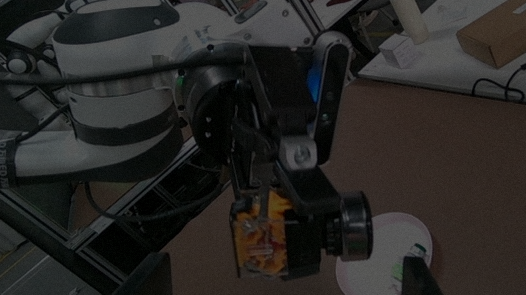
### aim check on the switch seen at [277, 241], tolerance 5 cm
yep

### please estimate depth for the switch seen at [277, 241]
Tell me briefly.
Roughly 23.7 cm from the viewpoint.

